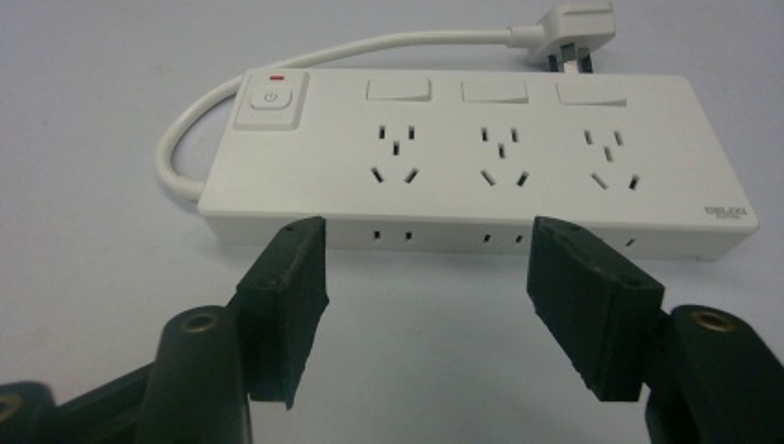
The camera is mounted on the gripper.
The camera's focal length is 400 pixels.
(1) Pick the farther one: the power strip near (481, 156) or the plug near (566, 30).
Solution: The plug
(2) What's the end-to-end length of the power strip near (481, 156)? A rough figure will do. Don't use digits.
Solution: Twenty-five centimetres
